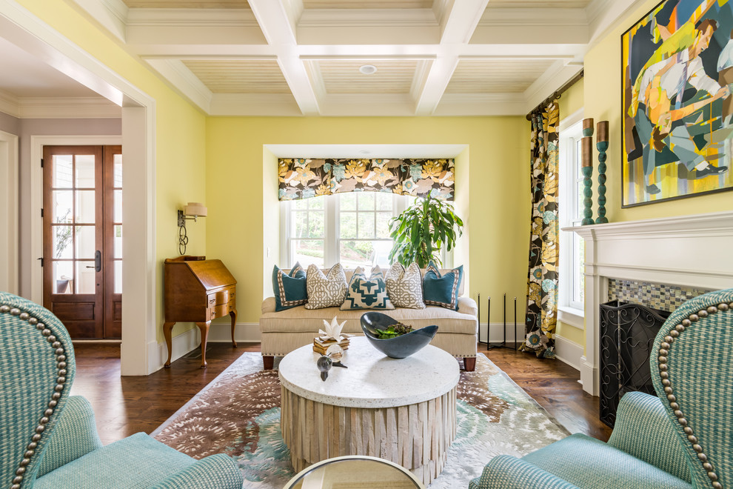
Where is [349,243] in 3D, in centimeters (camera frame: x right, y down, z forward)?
(-23, -2, 520)

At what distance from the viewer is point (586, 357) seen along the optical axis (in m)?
2.84

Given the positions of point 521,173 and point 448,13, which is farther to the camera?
point 521,173

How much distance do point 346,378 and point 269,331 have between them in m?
1.62

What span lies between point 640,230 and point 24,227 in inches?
228

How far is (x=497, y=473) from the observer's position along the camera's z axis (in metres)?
0.95

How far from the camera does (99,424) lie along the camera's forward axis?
2320mm

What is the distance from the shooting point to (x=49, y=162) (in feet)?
13.9

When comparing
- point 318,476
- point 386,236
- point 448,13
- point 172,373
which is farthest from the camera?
point 386,236

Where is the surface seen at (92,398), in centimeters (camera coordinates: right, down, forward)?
(-201, 113, 271)

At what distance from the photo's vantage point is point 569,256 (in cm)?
377

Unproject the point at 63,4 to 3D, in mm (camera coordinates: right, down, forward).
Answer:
(-1914, -1512, 2342)

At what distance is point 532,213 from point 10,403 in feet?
13.6

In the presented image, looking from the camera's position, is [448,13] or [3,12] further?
[448,13]

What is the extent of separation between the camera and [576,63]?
312cm

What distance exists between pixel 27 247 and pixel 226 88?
286 centimetres

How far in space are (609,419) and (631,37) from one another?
241 centimetres

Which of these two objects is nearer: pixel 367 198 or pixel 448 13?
pixel 448 13

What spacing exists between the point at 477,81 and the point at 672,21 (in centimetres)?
199

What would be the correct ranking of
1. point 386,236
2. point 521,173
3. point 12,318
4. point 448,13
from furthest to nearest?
point 386,236 → point 521,173 → point 448,13 → point 12,318

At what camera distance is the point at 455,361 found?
2109mm

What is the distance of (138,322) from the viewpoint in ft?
10.6

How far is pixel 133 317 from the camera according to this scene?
3.22m
